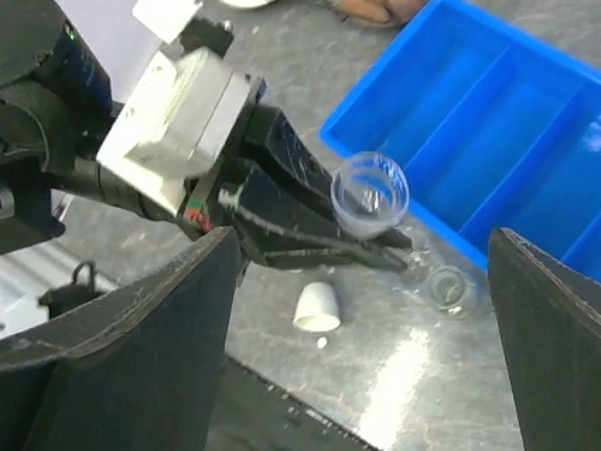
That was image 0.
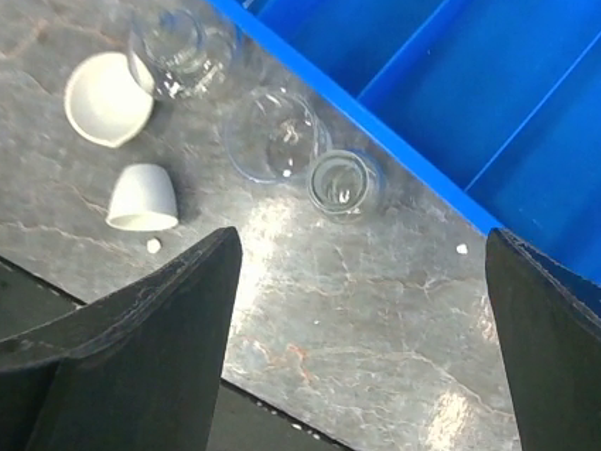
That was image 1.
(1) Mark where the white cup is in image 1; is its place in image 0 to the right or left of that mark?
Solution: right
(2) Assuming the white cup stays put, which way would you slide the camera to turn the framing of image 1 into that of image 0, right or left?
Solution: left
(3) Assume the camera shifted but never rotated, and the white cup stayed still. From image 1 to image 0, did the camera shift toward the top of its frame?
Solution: yes
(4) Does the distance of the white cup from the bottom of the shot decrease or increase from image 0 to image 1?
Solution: increase
